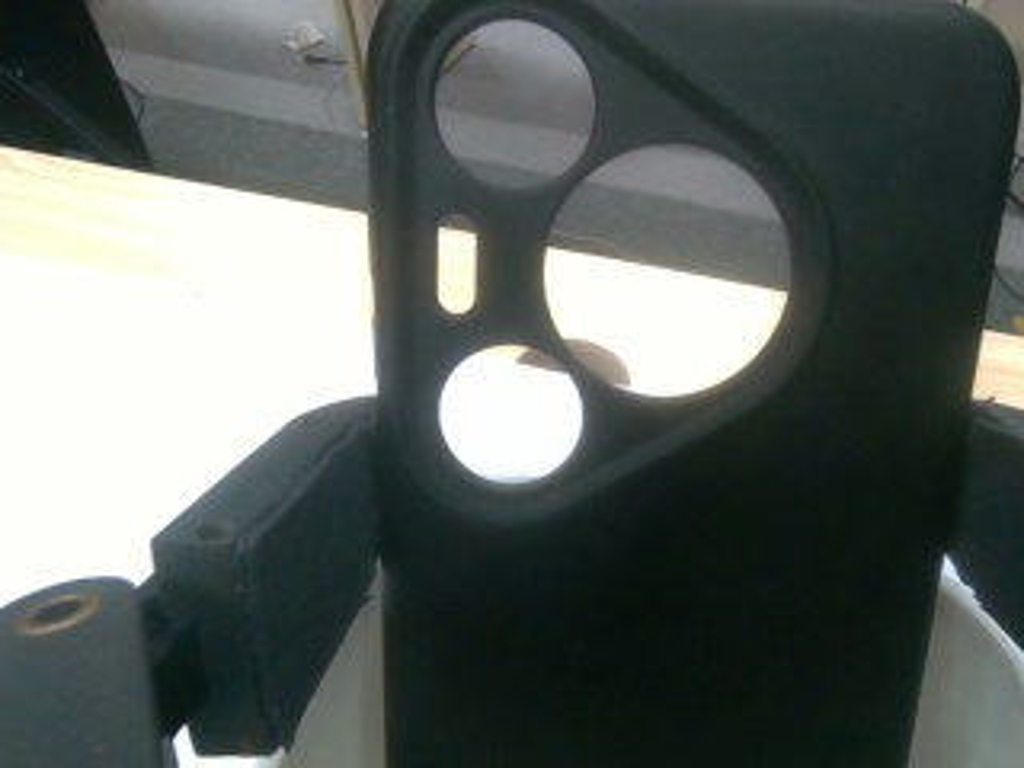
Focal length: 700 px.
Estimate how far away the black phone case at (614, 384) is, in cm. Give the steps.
Actual span ≈ 7.3 cm
Endpoints: (382, 384), (971, 384)
Apparent span = 971 − 382 = 589 px
Depth = focal length × actual span / apparent span = 700 × 7.3 / 589 = 8.7 cm
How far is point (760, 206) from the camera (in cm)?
153.7
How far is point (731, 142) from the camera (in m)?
0.079
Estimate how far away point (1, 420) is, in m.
0.239
